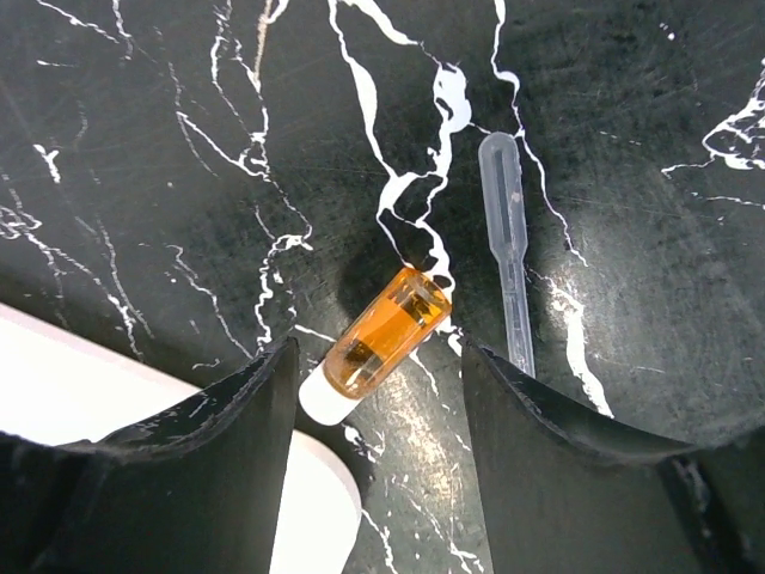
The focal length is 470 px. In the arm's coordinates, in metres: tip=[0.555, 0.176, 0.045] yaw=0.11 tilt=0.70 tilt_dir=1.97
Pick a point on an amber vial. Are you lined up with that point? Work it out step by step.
Amber vial: at (380, 340)
Where the gripper would land if lowered vertically: (392, 339)
Gap right in the image ≈ -0.004 m
Gap up in the image ≈ 0.000 m
Image right, in the arm's axes = (cos(yaw), sin(yaw)) = (cos(0.11), sin(0.11)) = (0.994, 0.110)
Image up, in the arm's axes = (-sin(yaw), cos(yaw)) = (-0.110, 0.994)
Move = gap right × image right + gap up × image up = -0.004 × (0.994, 0.110) + 0.000 × (-0.110, 0.994) = (-0.004, 0.000) m
Goal = tip + move = (0.555, 0.176) + (-0.004, 0.000) = (0.551, 0.176) m
Length of the move = √((-0.004)² + 0.000²) = 0.004 m
Lined up (within 0.02 m)? 0.004 < 0.02, so yes
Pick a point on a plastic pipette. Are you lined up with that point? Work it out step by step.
Plastic pipette: at (508, 240)
Where the gripper would land if lowered vertically: (392, 339)
Gap right in the image ≈ 0.038 m
Gap up in the image ≈ 0.034 m
Image right, in the arm's axes = (cos(yaw), sin(yaw)) = (cos(0.11), sin(0.11)) = (0.994, 0.110)
Image up, in the arm's axes = (-sin(yaw), cos(yaw)) = (-0.110, 0.994)
Move = gap right × image right + gap up × image up = 0.038 × (0.994, 0.110) + 0.034 × (-0.110, 0.994) = (0.034, 0.038) m
Goal = tip + move = (0.555, 0.176) + (0.034, 0.038) = (0.589, 0.214) m
Length of the move = √(0.034² + 0.038²) = 0.051 m
Lined up (within 0.02 m)? 0.051 ≥ 0.02, so no
